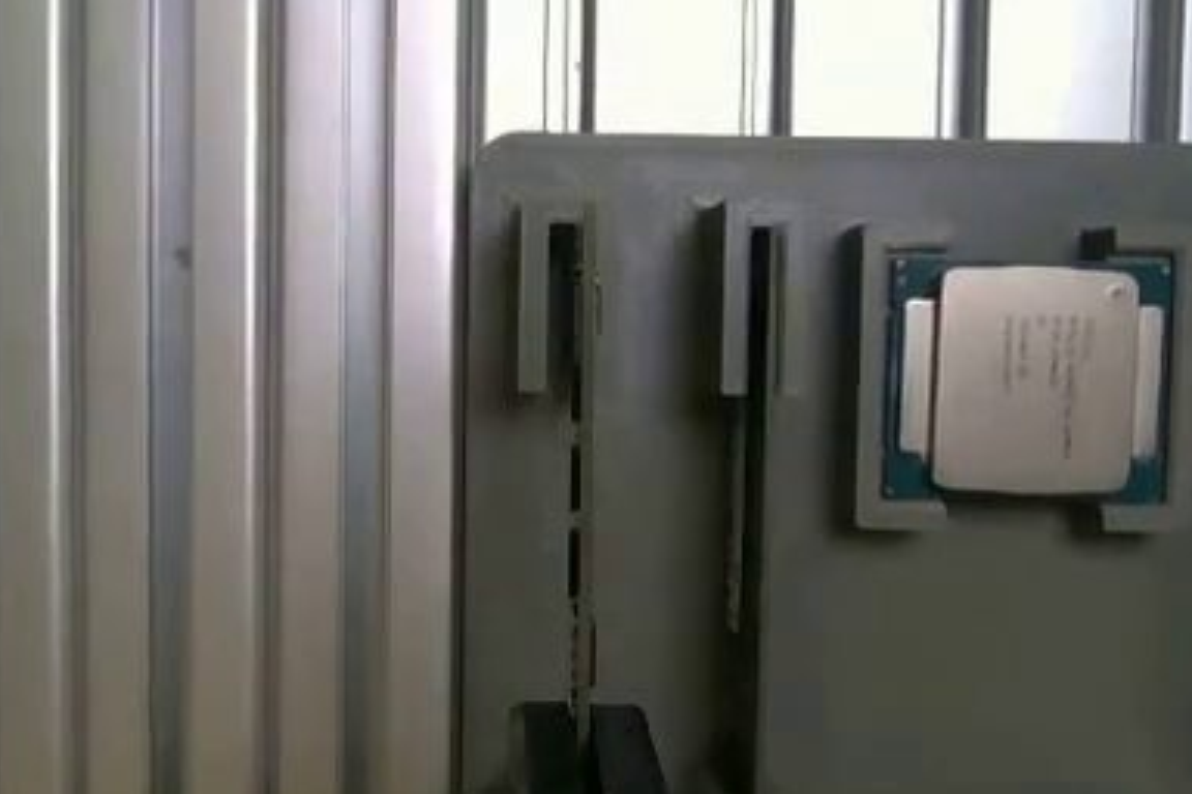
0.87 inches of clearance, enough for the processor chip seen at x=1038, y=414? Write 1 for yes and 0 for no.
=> 0
